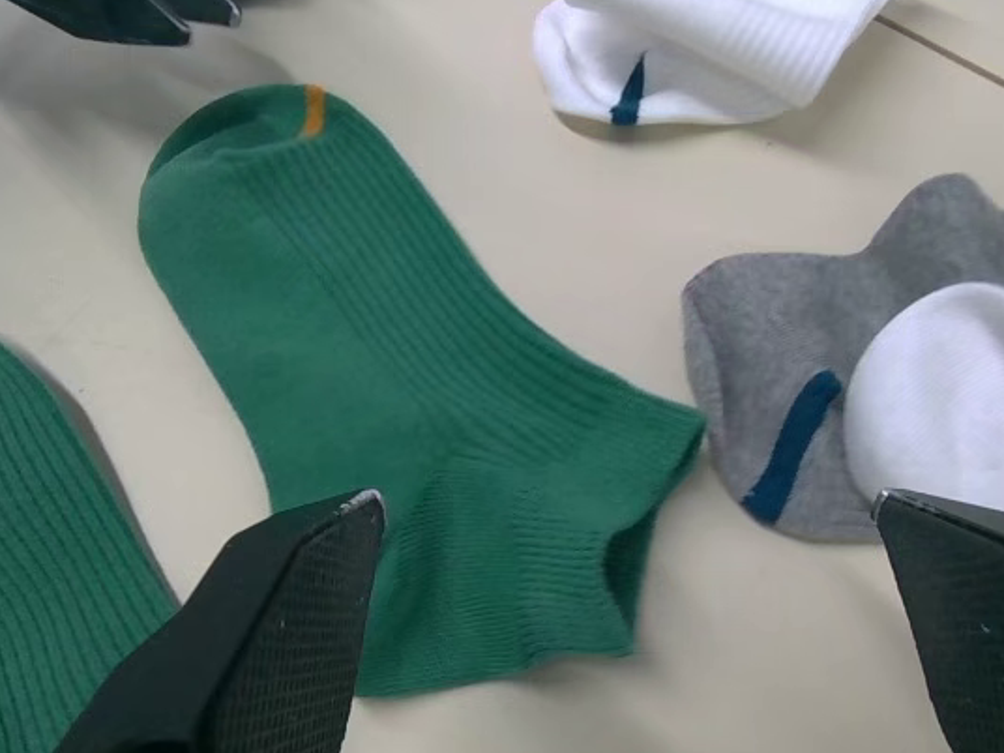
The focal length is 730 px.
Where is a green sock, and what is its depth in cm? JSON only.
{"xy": [375, 364], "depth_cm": 18.7}
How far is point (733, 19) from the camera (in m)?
0.21
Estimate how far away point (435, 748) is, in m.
0.15
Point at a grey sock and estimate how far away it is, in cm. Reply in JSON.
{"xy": [780, 323], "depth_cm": 17.6}
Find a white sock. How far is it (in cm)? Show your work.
Pixel: (716, 55)
Opposite edges: (536, 57), (838, 57)
Apparent span = 838 - 536 = 302 px
Physical span ≈ 9.8 cm
Depth = focal length · physical span / apparent span = 730 · 9.8 / 302 = 23.7 cm
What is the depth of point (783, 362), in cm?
17.1
